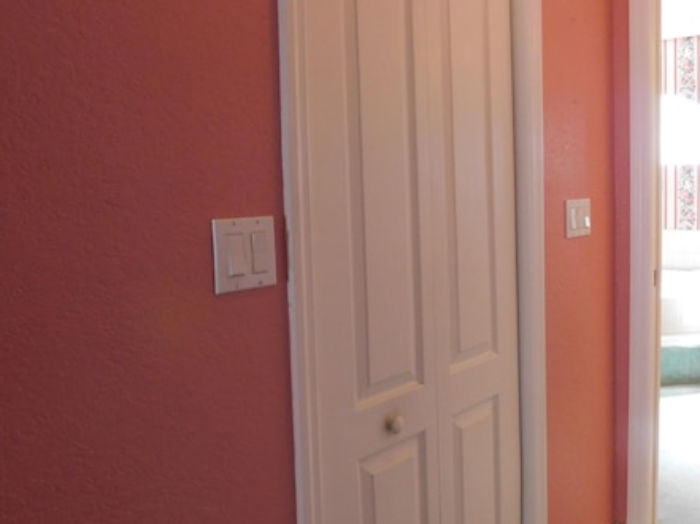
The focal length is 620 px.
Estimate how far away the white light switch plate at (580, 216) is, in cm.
196.6
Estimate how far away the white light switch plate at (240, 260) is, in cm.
95.1
